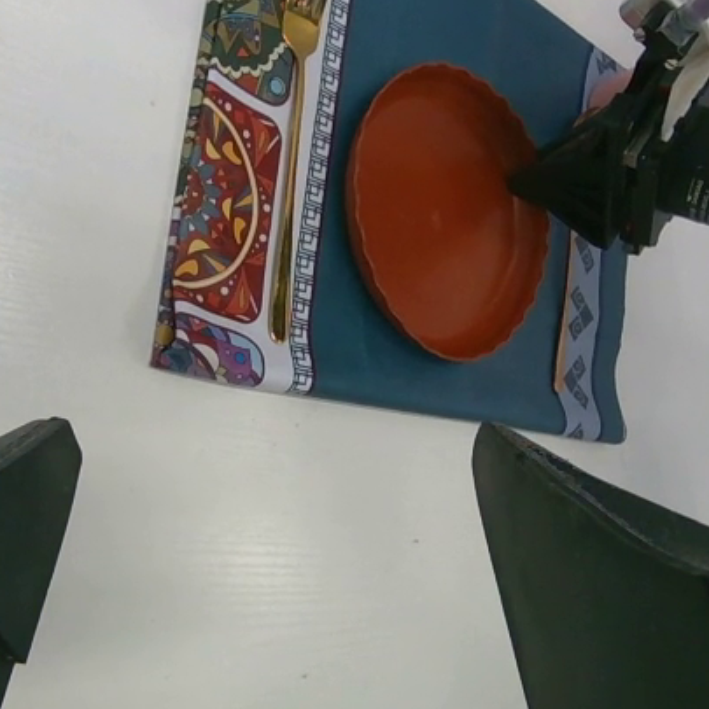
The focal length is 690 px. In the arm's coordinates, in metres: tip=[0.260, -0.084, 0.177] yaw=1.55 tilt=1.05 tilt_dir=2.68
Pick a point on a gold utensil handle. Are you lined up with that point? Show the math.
Gold utensil handle: at (282, 270)
Spot straight below the gripper: (47, 397)
Gap right in the picture ≈ 0.115 m
Gap up in the picture ≈ 0.062 m
Picture right, in the arm's axes = (cos(yaw), sin(yaw)) = (cos(1.55), sin(1.55)) = (0.021, 1.000)
Picture up, in the arm's axes = (-sin(yaw), cos(yaw)) = (-1.000, 0.021)
Move = gap right · picture right + gap up · picture up = 0.115 · (0.021, 1.000) + 0.062 · (-1.000, 0.021) = (-0.060, 0.116) m
New position = tip + move = (0.260, -0.084) + (-0.060, 0.116) = (0.200, 0.032) m
Length of the move = √((-0.060)² + 0.116²) = 0.131 m
Lined up (within 0.02 m)? 0.131 ≥ 0.02, so no
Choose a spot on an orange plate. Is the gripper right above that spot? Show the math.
Orange plate: at (450, 249)
Spot straight below the gripper: (47, 397)
Gap right in the picture ≈ 0.242 m
Gap up in the picture ≈ 0.086 m
Picture right, in the arm's axes = (cos(yaw), sin(yaw)) = (cos(1.55), sin(1.55)) = (0.021, 1.000)
Picture up, in the arm's axes = (-sin(yaw), cos(yaw)) = (-1.000, 0.021)
Move = gap right · picture right + gap up · picture up = 0.242 · (0.021, 1.000) + 0.086 · (-1.000, 0.021) = (-0.081, 0.244) m
New position = tip + move = (0.260, -0.084) + (-0.081, 0.244) = (0.179, 0.160) m
Length of the move = √((-0.081)² + 0.244²) = 0.257 m
Lined up (within 0.02 m)? 0.257 ≥ 0.02, so no
